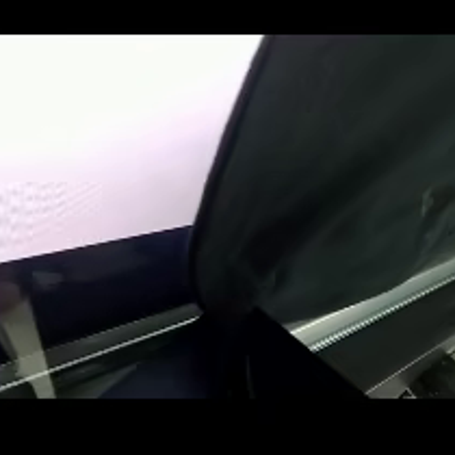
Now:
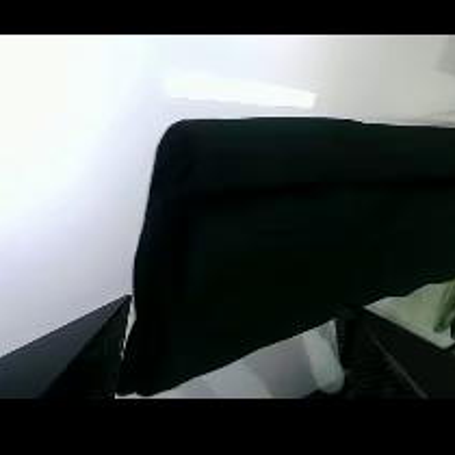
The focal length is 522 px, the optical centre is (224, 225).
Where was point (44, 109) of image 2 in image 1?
out of view
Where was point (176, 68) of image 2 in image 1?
out of view
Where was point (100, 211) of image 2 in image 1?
out of view
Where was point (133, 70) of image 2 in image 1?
out of view
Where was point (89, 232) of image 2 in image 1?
out of view
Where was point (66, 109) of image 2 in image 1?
out of view
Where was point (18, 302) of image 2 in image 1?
out of view
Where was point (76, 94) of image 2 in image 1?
out of view
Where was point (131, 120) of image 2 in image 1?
out of view
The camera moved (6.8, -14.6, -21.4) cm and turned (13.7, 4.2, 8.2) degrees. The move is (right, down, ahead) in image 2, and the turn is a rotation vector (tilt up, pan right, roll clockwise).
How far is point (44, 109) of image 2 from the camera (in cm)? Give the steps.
Match in image 1: out of view, so can't triangulate
Depth by eye ≈ 18.5 cm
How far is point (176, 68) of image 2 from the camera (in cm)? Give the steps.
Match in image 1: out of view, so can't triangulate
Depth by eye ≈ 21.4 cm
